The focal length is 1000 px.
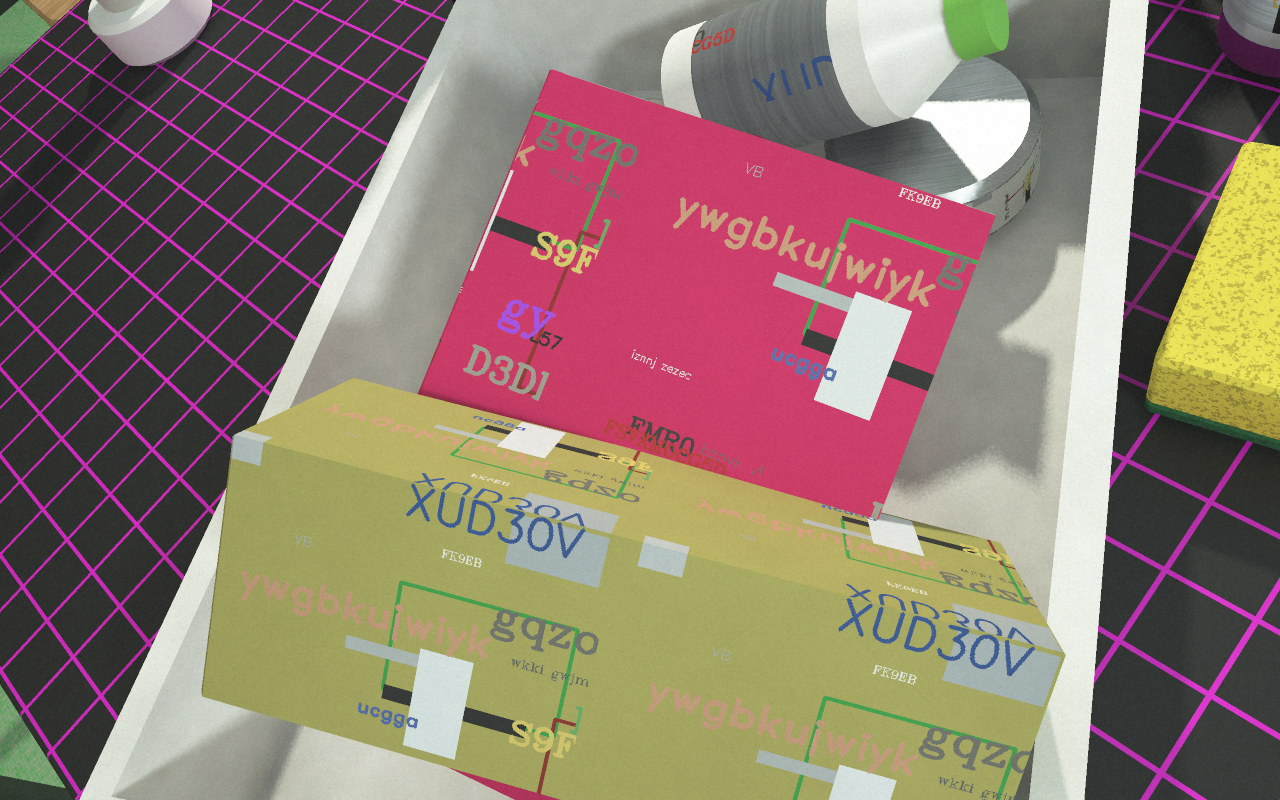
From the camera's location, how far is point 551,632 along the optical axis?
0.800 feet

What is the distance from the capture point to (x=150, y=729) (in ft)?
1.12

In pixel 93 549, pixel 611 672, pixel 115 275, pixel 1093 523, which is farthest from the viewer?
pixel 115 275

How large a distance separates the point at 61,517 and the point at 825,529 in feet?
1.35

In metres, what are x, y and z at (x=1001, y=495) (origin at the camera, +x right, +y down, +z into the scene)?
(0.129, 0.034, 0.359)

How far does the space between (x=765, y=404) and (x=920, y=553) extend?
0.06m

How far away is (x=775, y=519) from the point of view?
27.1cm

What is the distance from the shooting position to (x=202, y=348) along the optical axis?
532 millimetres

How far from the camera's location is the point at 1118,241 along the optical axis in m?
0.31

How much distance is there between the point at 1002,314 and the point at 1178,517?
0.325ft

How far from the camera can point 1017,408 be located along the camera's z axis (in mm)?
373

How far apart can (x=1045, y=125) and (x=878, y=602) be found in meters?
0.28

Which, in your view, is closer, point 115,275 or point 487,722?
point 487,722

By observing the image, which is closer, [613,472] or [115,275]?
[613,472]

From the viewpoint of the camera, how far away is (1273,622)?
0.32 m

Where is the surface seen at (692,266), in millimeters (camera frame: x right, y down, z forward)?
(16, -41, 306)

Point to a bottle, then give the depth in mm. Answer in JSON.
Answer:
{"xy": [824, 63], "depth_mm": 366}

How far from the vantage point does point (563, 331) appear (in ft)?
1.02
